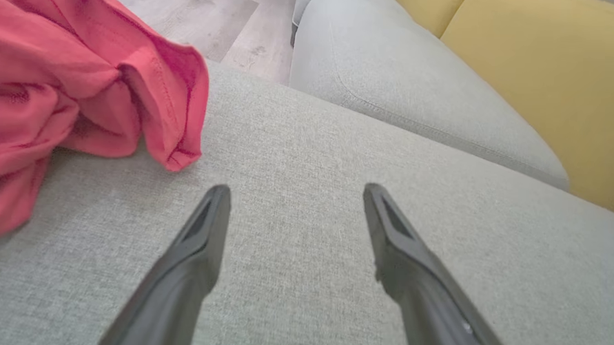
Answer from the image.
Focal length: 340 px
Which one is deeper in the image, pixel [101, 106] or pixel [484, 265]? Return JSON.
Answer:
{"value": "pixel [484, 265]"}
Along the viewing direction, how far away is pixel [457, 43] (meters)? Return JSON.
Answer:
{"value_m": 1.384}
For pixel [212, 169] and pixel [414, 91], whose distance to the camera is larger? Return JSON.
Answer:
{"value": "pixel [414, 91]"}
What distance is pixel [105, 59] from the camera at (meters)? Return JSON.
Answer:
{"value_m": 0.170}
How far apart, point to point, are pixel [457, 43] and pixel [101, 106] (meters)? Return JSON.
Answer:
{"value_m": 1.499}
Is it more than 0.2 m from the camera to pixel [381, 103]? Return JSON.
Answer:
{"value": true}
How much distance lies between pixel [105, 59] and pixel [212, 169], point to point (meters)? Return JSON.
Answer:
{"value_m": 0.086}
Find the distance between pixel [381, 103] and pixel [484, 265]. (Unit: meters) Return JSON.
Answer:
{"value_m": 0.384}
